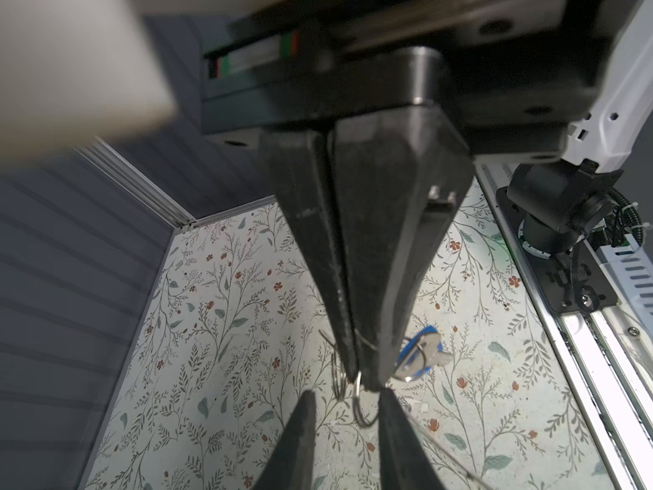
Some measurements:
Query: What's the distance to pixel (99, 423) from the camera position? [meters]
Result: 0.54 m
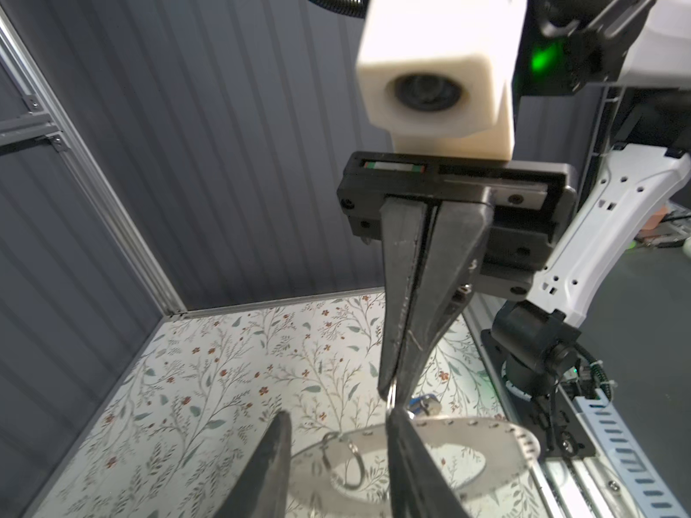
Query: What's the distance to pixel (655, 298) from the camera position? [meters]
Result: 0.53 m
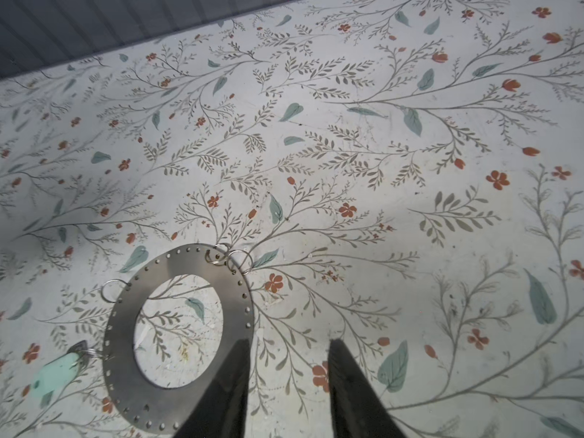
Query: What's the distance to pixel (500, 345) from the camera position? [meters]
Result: 0.17 m
